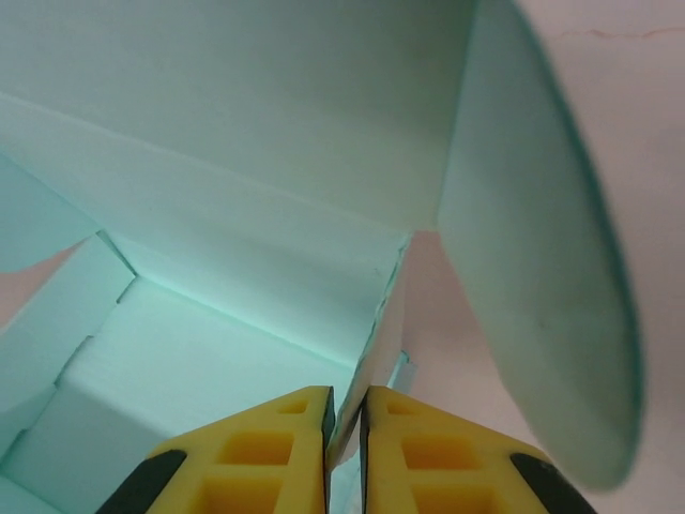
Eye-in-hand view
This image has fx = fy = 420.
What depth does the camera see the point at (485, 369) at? ~19.3 cm
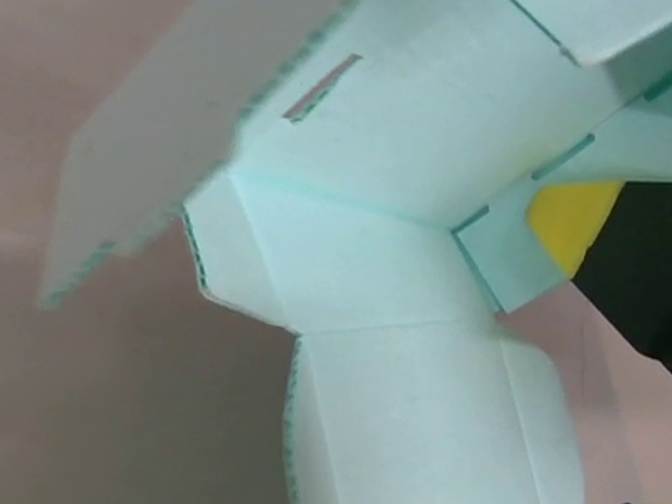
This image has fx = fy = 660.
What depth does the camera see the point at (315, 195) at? ~17.0 cm
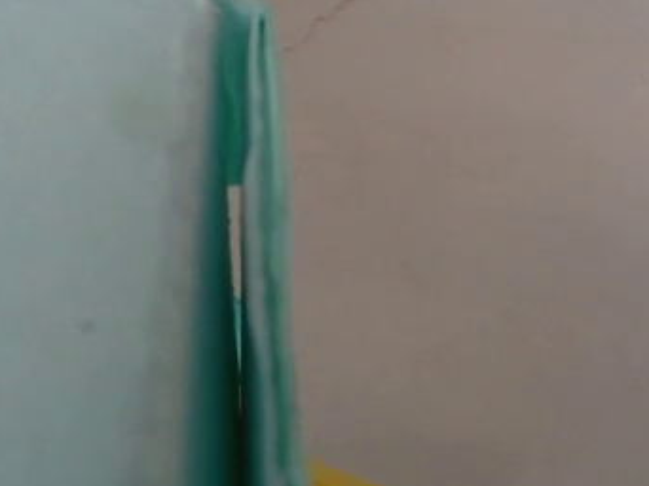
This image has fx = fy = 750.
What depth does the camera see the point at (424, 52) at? ~20.6 cm
